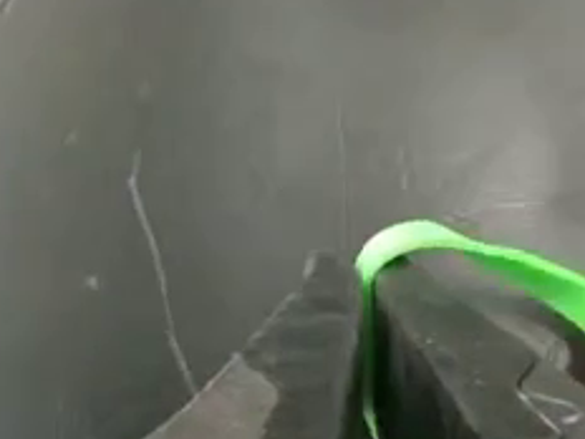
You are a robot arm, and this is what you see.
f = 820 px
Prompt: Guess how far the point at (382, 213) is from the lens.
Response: About 0.137 m.

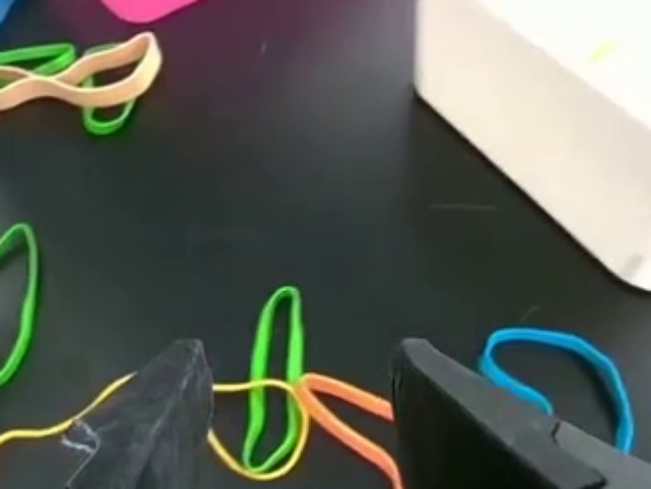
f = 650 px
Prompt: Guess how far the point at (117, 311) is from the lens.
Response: About 0.284 m.

